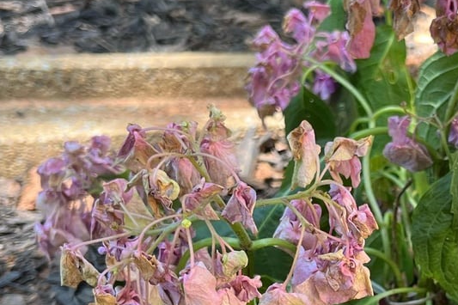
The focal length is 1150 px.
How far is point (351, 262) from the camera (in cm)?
49.6
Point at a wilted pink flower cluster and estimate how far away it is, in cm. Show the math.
Position in the image: (189, 237)
Edges: (38, 228), (364, 237)
Apparent size = sqrt((364 - 38)^2 + (237 - 228)^2) = 326 px
Actual size: about 14.7 cm
Depth = focal length * actual size / apparent size = 1150 * 14.7 / 326 = 51.9 cm
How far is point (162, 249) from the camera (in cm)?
51.4
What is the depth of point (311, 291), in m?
0.498
